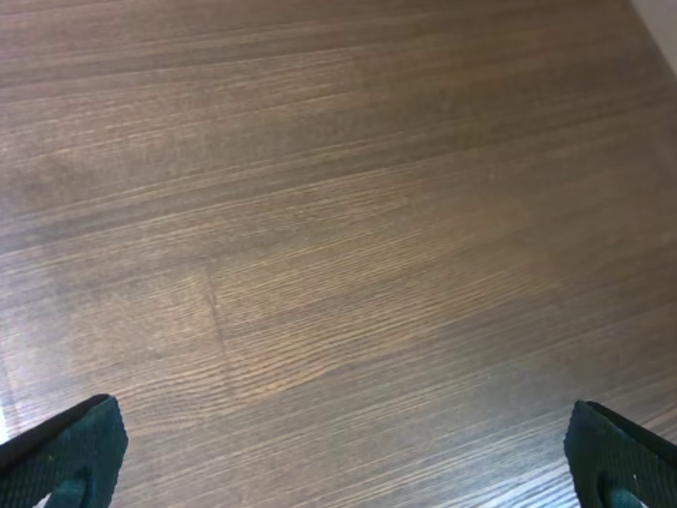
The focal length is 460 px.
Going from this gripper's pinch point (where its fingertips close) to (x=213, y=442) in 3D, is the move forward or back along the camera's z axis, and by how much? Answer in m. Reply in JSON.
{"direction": "forward", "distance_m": 0.205}

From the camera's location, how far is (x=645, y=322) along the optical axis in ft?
1.22

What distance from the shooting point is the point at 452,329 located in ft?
1.13

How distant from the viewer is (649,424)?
13.76 inches

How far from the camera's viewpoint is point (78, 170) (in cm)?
33.6

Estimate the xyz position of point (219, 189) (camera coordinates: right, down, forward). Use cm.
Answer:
(-9.0, -4.9, 34.8)

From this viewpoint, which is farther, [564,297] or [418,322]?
[564,297]

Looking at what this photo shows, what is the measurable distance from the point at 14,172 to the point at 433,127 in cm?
32.5

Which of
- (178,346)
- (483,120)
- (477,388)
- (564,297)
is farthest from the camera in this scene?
(483,120)

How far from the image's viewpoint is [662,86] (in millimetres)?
448

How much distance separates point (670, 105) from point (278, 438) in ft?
1.56

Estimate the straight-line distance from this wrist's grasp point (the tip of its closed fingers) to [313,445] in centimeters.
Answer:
23.5

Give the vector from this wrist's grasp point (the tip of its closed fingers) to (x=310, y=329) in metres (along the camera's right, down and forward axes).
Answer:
(-0.021, 0.020, 0.235)

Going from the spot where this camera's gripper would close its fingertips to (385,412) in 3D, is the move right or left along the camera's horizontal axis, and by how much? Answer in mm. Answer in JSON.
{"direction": "right", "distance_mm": 32}

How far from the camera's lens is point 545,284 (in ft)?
1.21

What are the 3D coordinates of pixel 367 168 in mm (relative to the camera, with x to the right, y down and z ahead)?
(24, -70, 372)

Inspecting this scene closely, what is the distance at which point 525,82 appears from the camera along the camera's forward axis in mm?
422

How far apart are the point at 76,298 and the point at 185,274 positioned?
0.07m

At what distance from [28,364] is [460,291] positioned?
0.998ft

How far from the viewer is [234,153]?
0.36 metres

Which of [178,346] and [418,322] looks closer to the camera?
[178,346]

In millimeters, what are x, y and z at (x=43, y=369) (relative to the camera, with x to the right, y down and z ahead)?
(-192, 75, 297)

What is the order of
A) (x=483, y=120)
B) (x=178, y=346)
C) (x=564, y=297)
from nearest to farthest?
(x=178, y=346) → (x=564, y=297) → (x=483, y=120)

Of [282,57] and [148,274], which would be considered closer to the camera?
[148,274]

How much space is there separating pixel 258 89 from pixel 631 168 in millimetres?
341

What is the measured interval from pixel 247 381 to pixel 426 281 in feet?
0.50

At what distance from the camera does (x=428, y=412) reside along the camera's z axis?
0.33m
